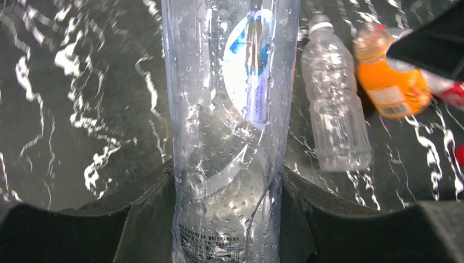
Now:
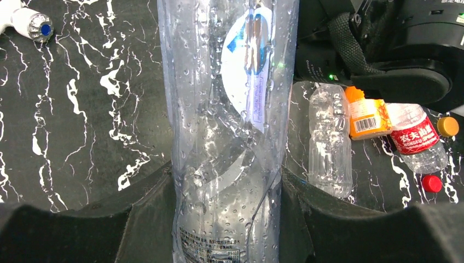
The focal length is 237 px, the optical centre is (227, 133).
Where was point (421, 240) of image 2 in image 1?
on the gripper
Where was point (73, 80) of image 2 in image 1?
[24, 60]
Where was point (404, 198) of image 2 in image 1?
[433, 175]
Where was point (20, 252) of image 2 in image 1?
on the gripper
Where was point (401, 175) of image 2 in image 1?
[429, 147]
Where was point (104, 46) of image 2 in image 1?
[58, 17]
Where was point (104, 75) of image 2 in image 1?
[60, 52]
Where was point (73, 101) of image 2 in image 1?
[26, 85]
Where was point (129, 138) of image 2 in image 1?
[95, 123]
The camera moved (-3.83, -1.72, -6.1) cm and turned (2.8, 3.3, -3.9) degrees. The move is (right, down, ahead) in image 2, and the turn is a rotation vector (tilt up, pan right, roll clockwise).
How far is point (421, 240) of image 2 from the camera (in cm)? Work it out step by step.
Same point in image 1: it moves with the camera, so can't triangulate
Estimated depth ≈ 3.4 cm
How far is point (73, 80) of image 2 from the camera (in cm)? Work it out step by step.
Same point in image 1: (24, 60)
Lens distortion: small
Without the rotation = (24, 60) rotated by (-2.8, -3.3, 3.9) degrees = (8, 55)
Parallax in x = 8 - 73 = -65 px
Pixels from centre = 8 - 227 = -219 px
Depth = (focal length × move right - pixels from centre × move ahead) / parallax = (237 × (-3.83) - (-219) × (-6.1)) / (-65) = (-907.71 - 1335.9) / (-65) = -2243.61 / (-65) = 34.5 cm
